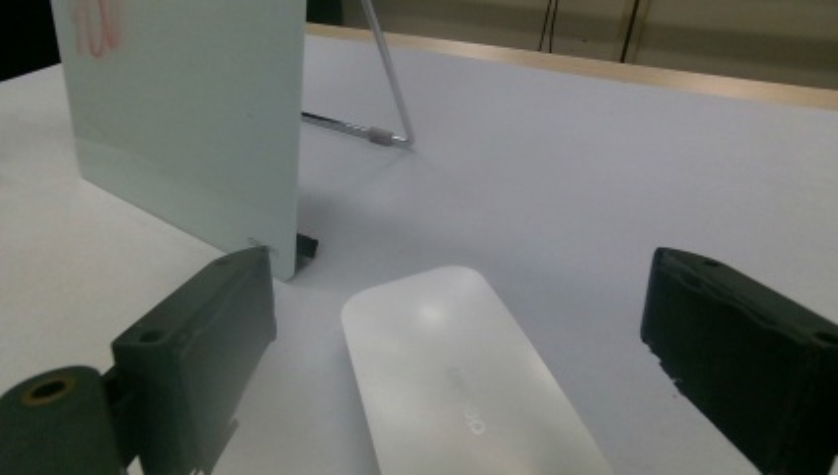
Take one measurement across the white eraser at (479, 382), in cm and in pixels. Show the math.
True span ≈ 6.7 cm
Endpoints: (366, 413), (543, 365)
Span in pixels = √((543 − 366)² + (413 − 365)²) = 183 px
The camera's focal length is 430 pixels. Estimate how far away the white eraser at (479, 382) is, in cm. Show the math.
Depth = focal length × true span / span in pixels = 430 × 6.7 / 183 = 15.7 cm
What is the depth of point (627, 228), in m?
0.236
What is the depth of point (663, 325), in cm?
8.2
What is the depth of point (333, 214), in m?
0.257
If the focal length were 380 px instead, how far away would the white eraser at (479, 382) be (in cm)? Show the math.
Depth = focal length × true span / span in pixels = 380 × 6.7 / 183 = 13.9 cm
